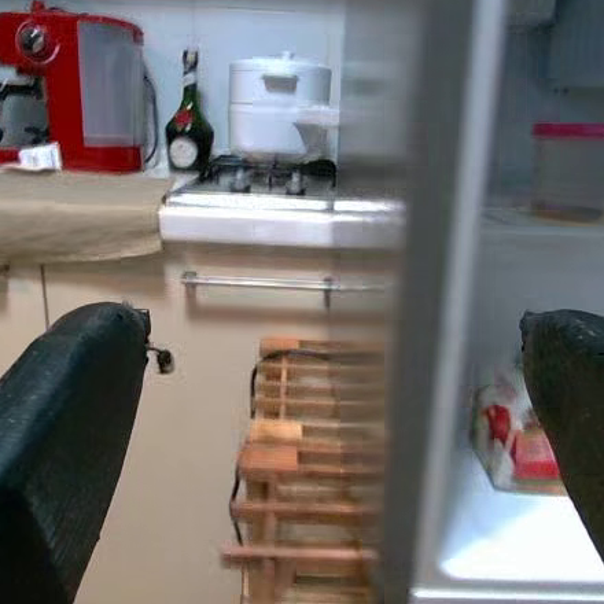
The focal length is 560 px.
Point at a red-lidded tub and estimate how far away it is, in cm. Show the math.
Location: (579, 165)
Endpoints: (582, 221), (585, 123)
Apparent size = sqrt((585 - 582)^2 + (221 - 123)^2) = 98 px
Real size: about 6.4 cm
Depth = focal length * real size / apparent size = 560 * 6.4 / 98 = 36.6 cm
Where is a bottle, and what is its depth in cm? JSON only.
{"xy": [186, 124], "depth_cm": 105.0}
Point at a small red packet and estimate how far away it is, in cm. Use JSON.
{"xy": [511, 438], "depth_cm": 37.5}
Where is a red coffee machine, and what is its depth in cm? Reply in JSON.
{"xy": [65, 85], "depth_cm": 93.9}
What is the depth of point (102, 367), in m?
0.08
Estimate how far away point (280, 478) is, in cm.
44.7
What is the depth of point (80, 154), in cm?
96.5
